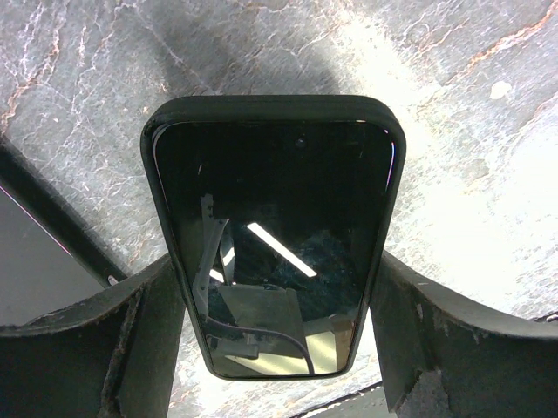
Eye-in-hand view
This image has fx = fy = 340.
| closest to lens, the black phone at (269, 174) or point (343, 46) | The black phone at (269, 174) |
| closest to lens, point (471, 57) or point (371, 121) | Point (371, 121) |
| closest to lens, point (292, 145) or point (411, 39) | Point (292, 145) |
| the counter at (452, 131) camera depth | 139 mm |
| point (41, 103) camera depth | 124 mm |
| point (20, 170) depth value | 134 mm |
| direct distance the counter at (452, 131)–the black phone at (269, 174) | 86 mm |
